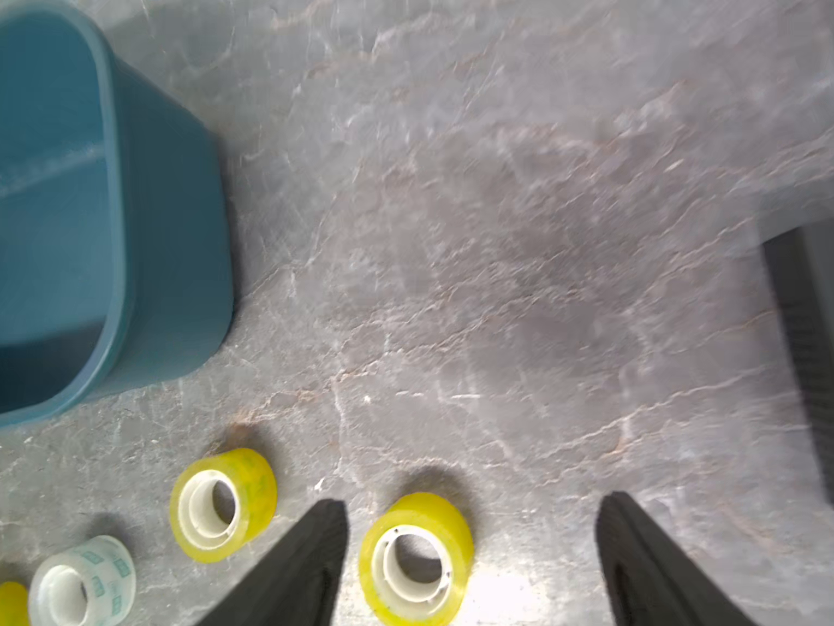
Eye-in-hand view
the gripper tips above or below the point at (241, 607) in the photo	above
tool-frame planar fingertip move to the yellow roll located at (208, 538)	left: 130 mm, down: 82 mm
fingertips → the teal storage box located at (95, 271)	273 mm
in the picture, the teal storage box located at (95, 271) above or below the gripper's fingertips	above
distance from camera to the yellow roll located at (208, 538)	179 mm
